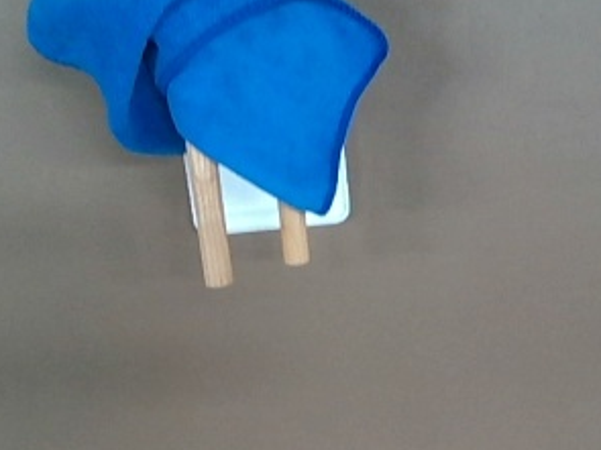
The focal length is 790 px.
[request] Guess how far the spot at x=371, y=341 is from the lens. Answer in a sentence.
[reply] The camera is separated from the spot at x=371, y=341 by 56.0 cm.
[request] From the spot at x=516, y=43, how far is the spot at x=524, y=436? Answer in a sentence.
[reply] The spot at x=524, y=436 lies at a distance from the spot at x=516, y=43 of about 28.3 cm.
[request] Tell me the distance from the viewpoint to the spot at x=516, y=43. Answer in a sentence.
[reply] The spot at x=516, y=43 sits 51.5 cm from the camera.
